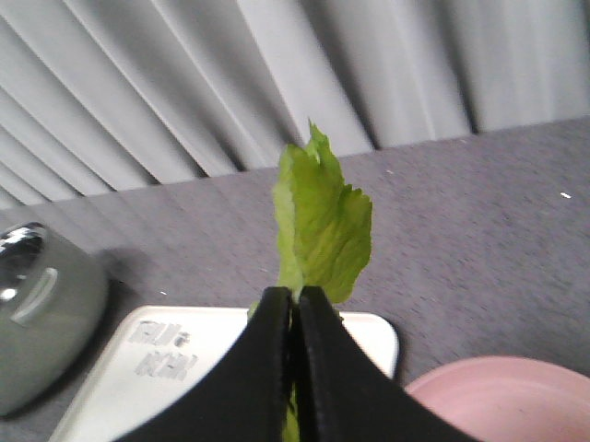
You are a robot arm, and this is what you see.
Q: What's the camera depth reading for the point at x=350, y=379?
A: around 8 cm
Q: What's the camera depth reading for the bright green ruffled leaf at x=322, y=222?
A: around 12 cm
Q: What's the camera depth reading for the point at x=95, y=253?
A: around 81 cm
Q: What's the camera depth reading for the point at x=530, y=128?
A: around 53 cm
Q: What's the camera depth reading for the point at x=265, y=241?
A: around 61 cm
Q: What's the camera depth reading for the point at x=301, y=103?
A: around 61 cm
